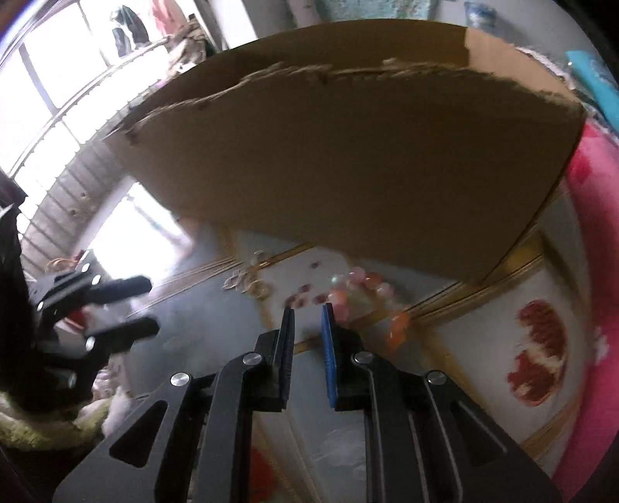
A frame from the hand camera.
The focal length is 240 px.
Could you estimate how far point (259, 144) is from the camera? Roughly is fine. 88 millimetres.
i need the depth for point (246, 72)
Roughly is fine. 245 millimetres.
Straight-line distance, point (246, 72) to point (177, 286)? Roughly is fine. 284 millimetres.
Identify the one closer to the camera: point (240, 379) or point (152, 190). Point (240, 379).
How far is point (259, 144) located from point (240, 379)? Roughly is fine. 87 millimetres.
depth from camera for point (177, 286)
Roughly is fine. 196 millimetres.
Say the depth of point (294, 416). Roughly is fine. 122 millimetres.
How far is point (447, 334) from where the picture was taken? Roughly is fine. 126 millimetres.
